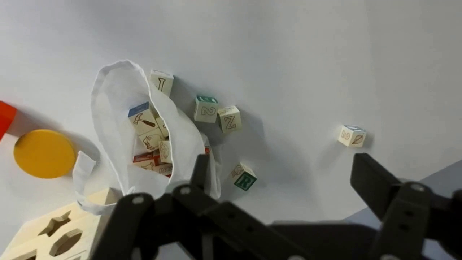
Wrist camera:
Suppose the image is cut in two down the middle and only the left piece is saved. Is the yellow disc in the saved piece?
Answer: Yes.
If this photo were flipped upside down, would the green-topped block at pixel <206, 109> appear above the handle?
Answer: No.
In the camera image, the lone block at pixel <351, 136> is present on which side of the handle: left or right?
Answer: Right.
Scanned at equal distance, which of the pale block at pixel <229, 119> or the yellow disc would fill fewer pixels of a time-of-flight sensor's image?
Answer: The pale block.
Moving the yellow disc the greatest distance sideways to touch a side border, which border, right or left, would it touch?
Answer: Right.
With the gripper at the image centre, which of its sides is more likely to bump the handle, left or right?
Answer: Left.
